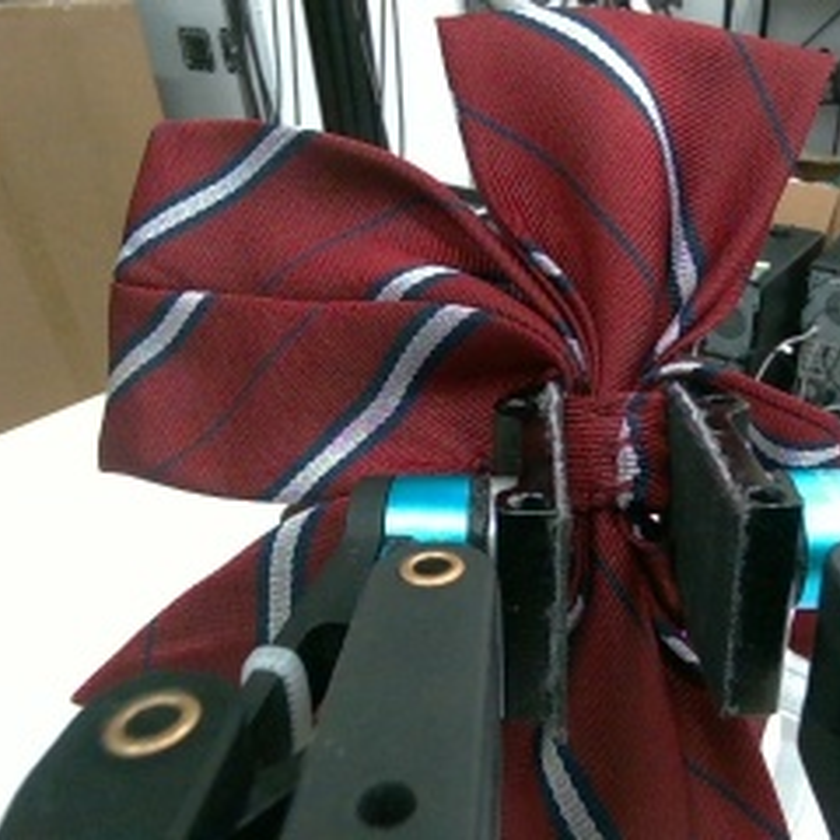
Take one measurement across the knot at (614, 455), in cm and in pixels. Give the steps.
Actual size ≈ 1.6 cm
Edges: (614, 393), (614, 505)
Size in pixels = 505 − 393 = 112 px
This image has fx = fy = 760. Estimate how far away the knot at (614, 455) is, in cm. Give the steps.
Depth = focal length × actual size ÷ size in pixels = 760 × 1.6 ÷ 112 = 10.9 cm
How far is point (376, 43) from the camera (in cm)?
122.1
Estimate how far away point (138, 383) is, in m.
0.127
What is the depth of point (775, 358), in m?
1.640
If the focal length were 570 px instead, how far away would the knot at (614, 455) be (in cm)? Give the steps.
Depth = focal length × actual size ÷ size in pixels = 570 × 1.6 ÷ 112 = 8.1 cm
